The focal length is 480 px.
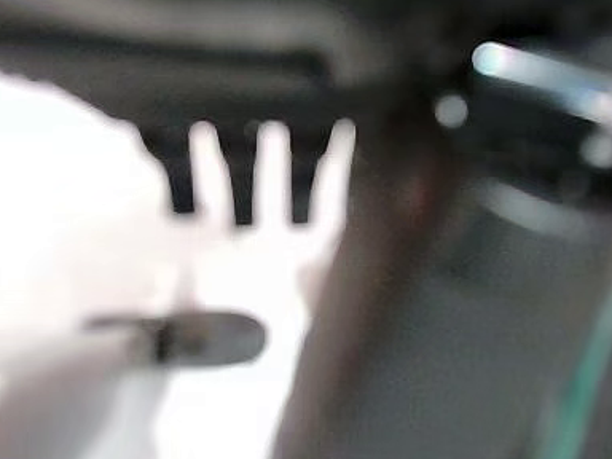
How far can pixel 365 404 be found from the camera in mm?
70

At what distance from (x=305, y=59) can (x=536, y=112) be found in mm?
25

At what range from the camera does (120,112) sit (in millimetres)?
68

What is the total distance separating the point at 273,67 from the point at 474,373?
44mm

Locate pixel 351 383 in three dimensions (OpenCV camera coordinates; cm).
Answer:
(0.7, 2.3, 7.0)

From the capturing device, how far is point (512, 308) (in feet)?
0.181

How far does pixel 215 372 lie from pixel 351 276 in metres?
0.443

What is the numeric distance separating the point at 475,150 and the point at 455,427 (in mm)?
39

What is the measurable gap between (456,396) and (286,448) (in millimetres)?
40

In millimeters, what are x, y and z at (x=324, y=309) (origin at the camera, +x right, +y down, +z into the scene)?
(3, 13, 76)

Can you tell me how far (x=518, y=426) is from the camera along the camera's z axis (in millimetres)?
63

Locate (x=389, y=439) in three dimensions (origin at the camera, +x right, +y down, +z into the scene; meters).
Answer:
(0.013, 0.032, 0.072)

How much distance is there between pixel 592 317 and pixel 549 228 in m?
0.016

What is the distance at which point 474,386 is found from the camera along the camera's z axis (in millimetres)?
62

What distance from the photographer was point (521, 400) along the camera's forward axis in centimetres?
6.1

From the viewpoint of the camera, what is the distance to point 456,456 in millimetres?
69

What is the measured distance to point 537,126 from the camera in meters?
0.053

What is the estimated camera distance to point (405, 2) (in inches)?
1.89
